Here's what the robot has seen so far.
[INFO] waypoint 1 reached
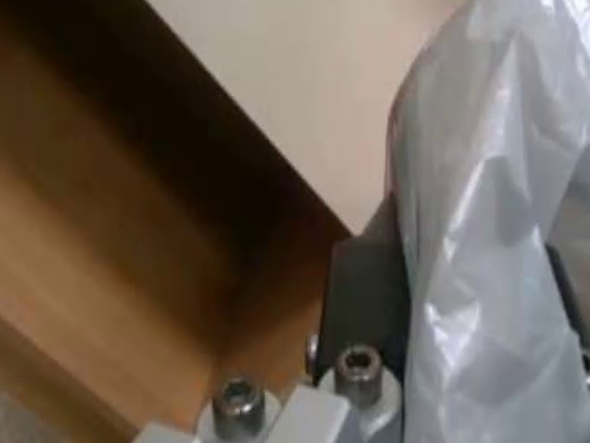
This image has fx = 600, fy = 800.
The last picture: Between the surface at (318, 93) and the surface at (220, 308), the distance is 28.3 centimetres.
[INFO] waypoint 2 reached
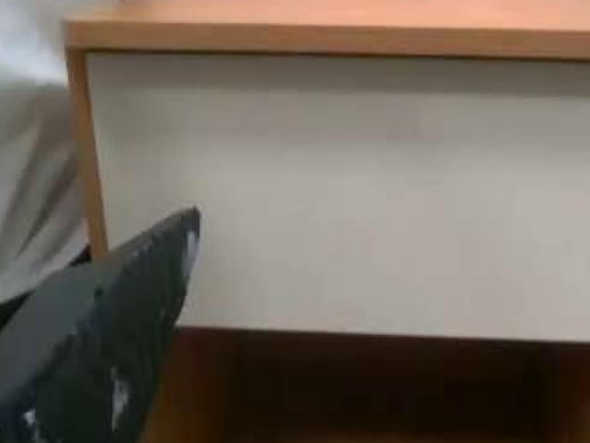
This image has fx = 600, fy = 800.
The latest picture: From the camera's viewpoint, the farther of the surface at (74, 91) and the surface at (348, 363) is the surface at (348, 363).
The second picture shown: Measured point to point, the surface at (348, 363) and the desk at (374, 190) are 41.0 centimetres apart.
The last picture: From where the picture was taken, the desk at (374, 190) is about 37.8 centimetres away.
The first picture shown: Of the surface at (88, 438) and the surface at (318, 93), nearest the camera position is the surface at (318, 93).
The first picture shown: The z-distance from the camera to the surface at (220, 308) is 55.1 centimetres.
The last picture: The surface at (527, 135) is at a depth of 34.9 centimetres.
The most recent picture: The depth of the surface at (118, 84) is 38.9 centimetres.
